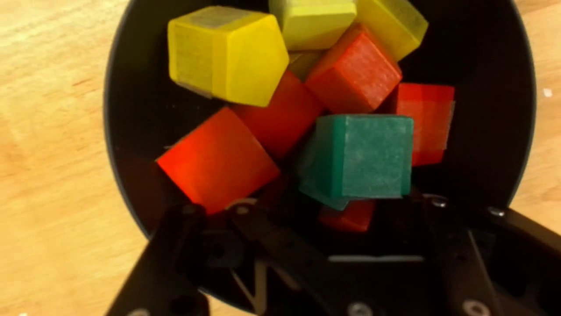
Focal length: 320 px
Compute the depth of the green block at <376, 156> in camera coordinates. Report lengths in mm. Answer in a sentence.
Relative to the camera, the green block at <376, 156> sits at a depth of 119 mm.
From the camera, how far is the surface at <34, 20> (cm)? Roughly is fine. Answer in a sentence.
Relative to the camera, the surface at <34, 20> sits at a depth of 18 cm.
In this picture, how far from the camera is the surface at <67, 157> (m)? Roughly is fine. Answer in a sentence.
From where the picture was taken, the surface at <67, 157> is about 0.19 m away.
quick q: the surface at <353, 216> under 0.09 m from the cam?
No.
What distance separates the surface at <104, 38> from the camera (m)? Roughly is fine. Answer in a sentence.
The camera sees the surface at <104, 38> at a depth of 0.18 m.
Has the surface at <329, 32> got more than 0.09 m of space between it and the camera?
Yes.
